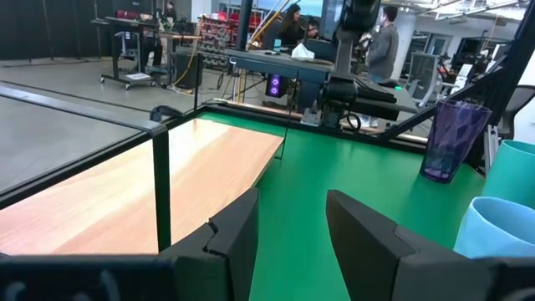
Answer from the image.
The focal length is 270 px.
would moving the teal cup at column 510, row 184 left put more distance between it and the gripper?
No.
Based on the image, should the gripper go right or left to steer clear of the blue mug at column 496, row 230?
Left.
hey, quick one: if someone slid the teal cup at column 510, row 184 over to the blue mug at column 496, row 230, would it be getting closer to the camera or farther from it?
Closer.
